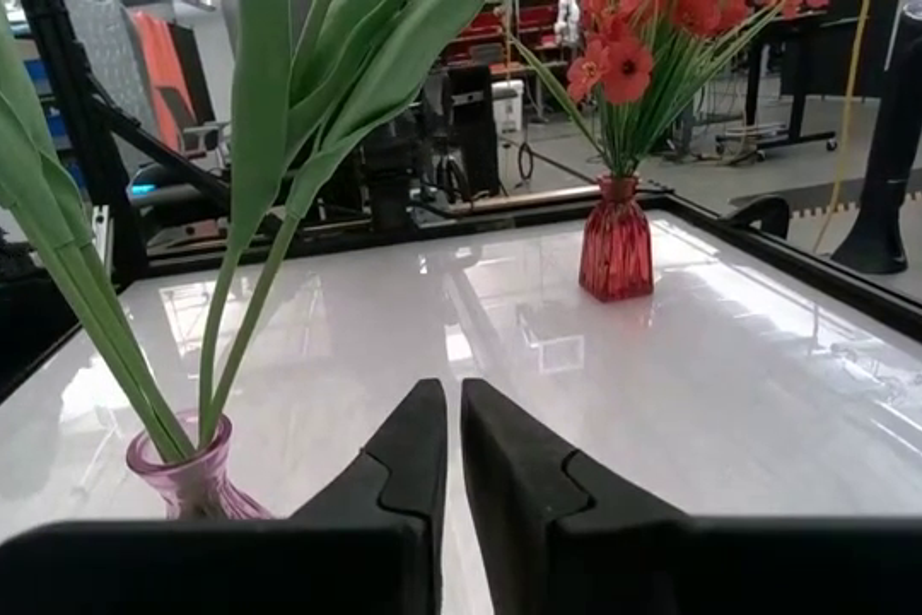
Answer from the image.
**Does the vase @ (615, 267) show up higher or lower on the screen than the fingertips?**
Higher.

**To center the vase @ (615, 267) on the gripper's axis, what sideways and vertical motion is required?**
Right: 17.7cm, down: 7.8cm.

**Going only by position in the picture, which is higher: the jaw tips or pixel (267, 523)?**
The jaw tips.

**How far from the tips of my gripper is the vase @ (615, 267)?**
Approximately 41.9cm.

